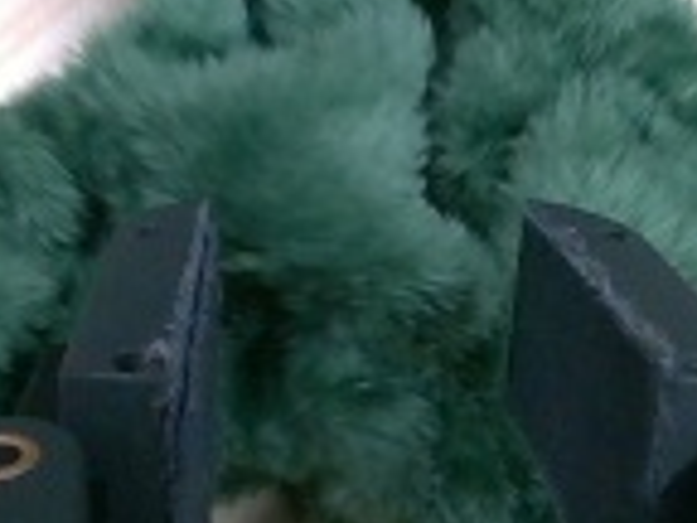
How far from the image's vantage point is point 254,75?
120mm

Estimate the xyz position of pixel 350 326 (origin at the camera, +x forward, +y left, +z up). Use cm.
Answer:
(11.1, 0.0, -0.7)

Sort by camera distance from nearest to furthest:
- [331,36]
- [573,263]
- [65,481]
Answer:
[65,481]
[573,263]
[331,36]

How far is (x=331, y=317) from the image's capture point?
0.112 m

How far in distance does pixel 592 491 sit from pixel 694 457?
0.012 metres

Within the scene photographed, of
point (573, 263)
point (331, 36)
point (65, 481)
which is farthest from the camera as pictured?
point (331, 36)

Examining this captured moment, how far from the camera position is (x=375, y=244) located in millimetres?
110

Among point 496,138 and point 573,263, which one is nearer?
point 573,263

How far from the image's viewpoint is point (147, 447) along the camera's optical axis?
74mm

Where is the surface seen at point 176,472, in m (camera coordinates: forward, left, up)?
(0.076, 0.013, -0.015)

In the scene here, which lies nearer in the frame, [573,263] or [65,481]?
[65,481]

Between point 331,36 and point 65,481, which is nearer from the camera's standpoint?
point 65,481

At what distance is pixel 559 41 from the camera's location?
0.136 metres

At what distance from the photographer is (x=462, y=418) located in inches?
4.27

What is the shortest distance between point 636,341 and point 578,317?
0.035 ft

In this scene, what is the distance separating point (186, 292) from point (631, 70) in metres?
0.073

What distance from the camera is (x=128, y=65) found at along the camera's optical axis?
0.121 meters

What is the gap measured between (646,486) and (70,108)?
76 mm

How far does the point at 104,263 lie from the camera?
0.283 ft

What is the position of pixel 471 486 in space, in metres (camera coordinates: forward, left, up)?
(0.105, -0.012, -0.022)

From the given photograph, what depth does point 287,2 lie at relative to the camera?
0.132 meters

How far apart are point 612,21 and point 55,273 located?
7.6 cm
